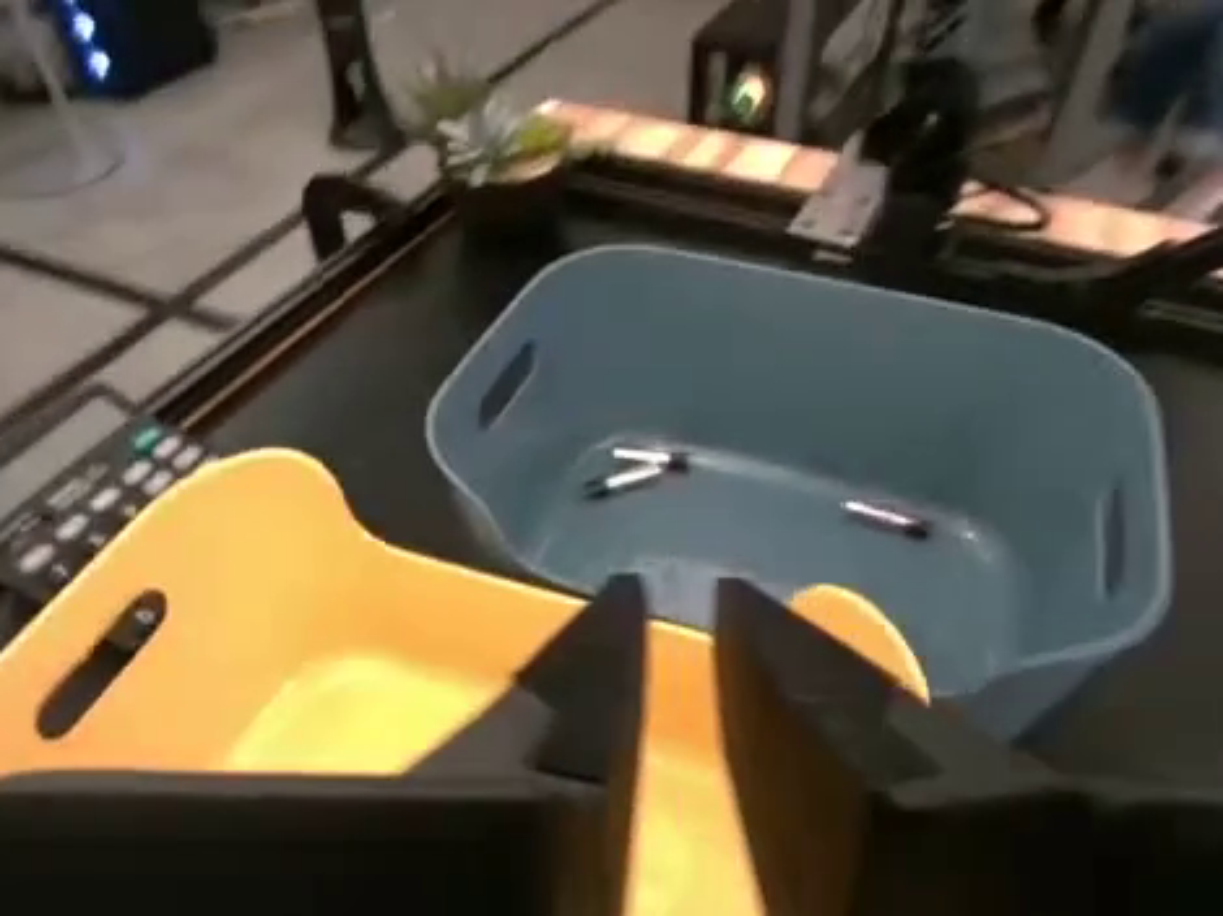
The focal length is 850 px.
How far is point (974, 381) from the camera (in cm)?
41.8
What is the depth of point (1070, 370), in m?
0.391
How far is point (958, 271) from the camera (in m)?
0.609
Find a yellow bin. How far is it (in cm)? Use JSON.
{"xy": [277, 693], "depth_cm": 38.5}
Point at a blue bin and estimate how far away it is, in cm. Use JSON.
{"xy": [833, 391], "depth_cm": 45.2}
